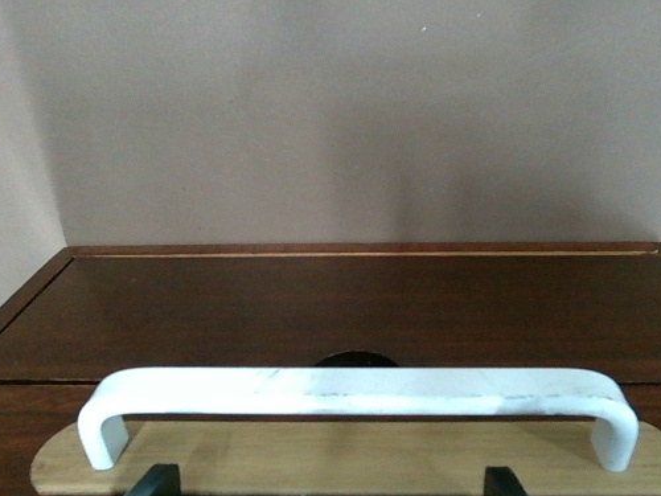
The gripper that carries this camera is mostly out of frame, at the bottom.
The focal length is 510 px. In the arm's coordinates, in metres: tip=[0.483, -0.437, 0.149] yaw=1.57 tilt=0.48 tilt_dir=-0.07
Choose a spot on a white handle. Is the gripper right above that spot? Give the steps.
White handle: pixel (356, 398)
Going straight down, the gripper lands at: (353, 258)
Offset right in the image ≈ 0.010 m
Offset up in the image ≈ 0.043 m, ignoring height (the point only appears below the landing spot because of the viewpoint)
Image right, in the arm's axes = (cos(yaw), sin(yaw)) = (cos(1.57), sin(1.57)) = (0.001, 1.000)
Image up, in the arm's axes = (-sin(yaw), cos(yaw)) = (-1.000, 0.001)
Move = offset right × image right + offset up × image up = 0.010 × (0.001, 1.000) + 0.043 × (-1.000, 0.001) = (-0.043, 0.010) m
New position = tip + move = (0.483, -0.437) + (-0.043, 0.010) = (0.440, -0.427) m
Length of the move = √((-0.043)² + 0.010²) = 0.044 m
Lined up (within 0.02 m)? 0.044 ≥ 0.02, so no
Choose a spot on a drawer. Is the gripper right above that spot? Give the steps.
Drawer: pixel (360, 336)
Going straight down, the gripper lands at: (353, 258)
Offset right in the image ≈ 0.007 m
Offset up in the image ≈ 0.009 m, ignoring height (the point only appears below the landing spot because of the viewpoint)
Image right, in the arm's axes = (cos(yaw), sin(yaw)) = (cos(1.57), sin(1.57)) = (0.001, 1.000)
Image up, in the arm's axes = (-sin(yaw), cos(yaw)) = (-1.000, 0.001)
Move = offset right × image right + offset up × image up = 0.007 × (0.001, 1.000) + 0.009 × (-1.000, 0.001) = (-0.009, 0.007) m
New position = tip + move = (0.483, -0.437) + (-0.009, 0.007) = (0.474, -0.430) m
Length of the move = √((-0.009)² + 0.007²) = 0.011 m
Lined up (within 0.02 m)? 0.011 < 0.02, so yes
